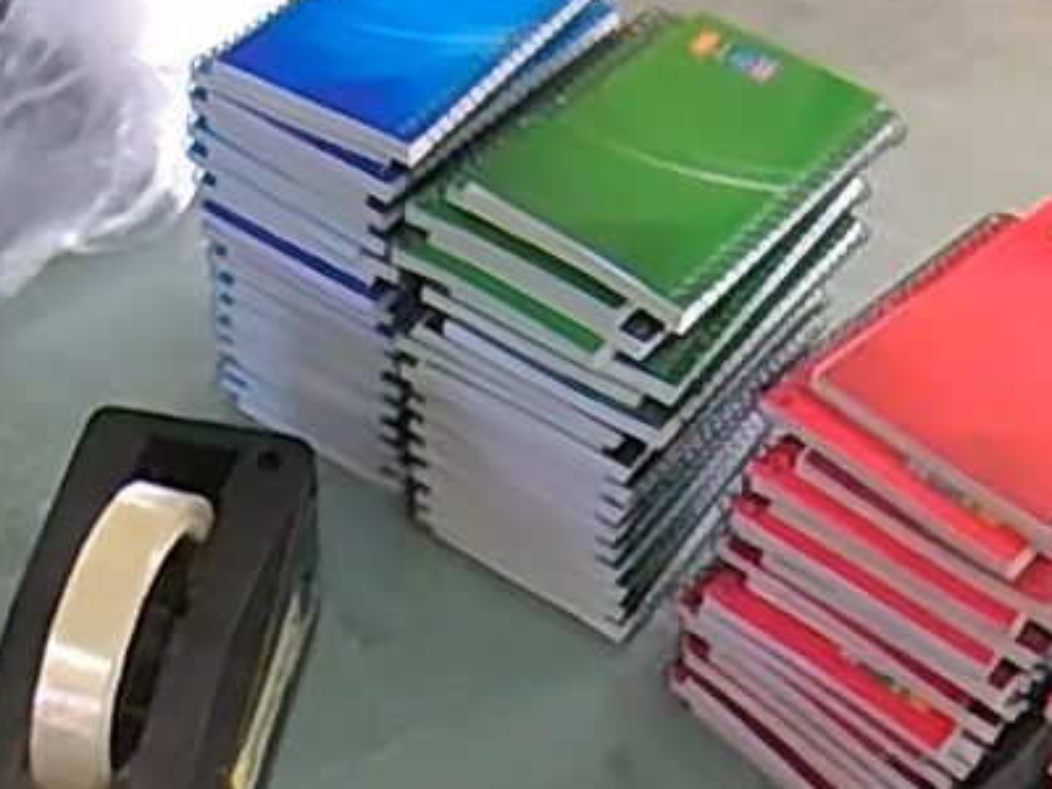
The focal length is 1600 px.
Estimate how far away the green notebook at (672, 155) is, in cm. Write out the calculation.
Edges: (447, 198), (899, 123)
True size ≈ 14.9 cm
Size in pixels = √((899 - 447)² + (198 - 123)²) = 458 px
Distance = focal length · true size / size in pixels = 1600 · 14.9 / 458 = 52.1 cm
